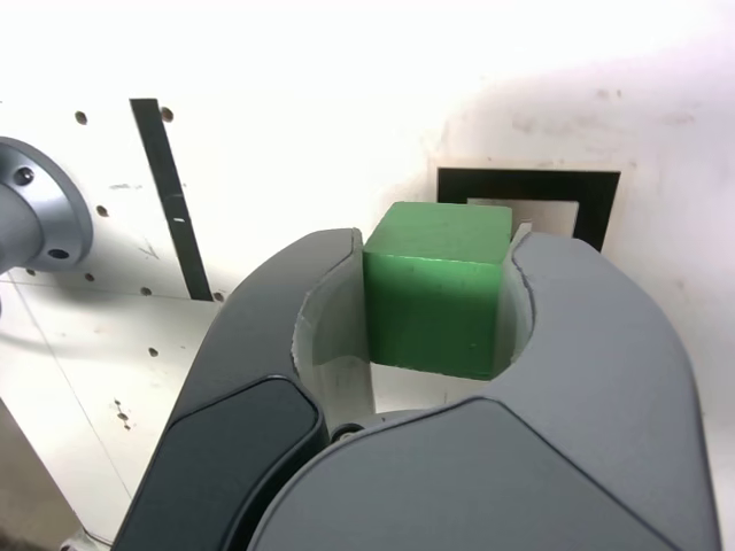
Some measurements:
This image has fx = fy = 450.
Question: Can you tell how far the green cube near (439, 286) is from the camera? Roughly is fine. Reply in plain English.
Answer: Approximately 4 inches.

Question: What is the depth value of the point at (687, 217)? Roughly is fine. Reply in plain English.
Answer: Its depth is about 10 inches.

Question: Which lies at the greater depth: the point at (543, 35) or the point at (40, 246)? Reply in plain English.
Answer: The farther one is the point at (40, 246).

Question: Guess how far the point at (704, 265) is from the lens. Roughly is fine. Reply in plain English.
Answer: Its depth is about 10 inches.

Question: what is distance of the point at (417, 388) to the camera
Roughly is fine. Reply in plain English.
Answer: Close to 13 inches.

